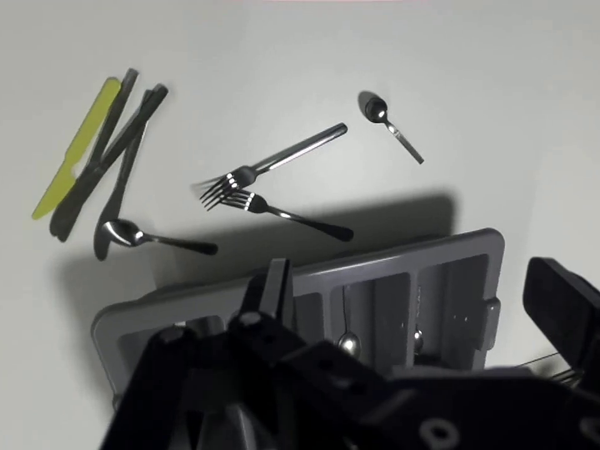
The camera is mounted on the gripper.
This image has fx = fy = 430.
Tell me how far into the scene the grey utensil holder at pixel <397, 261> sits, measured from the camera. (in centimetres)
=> 53.4
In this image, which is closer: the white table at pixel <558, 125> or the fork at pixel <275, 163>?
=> fork
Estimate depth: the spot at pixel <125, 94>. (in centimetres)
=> 46.8
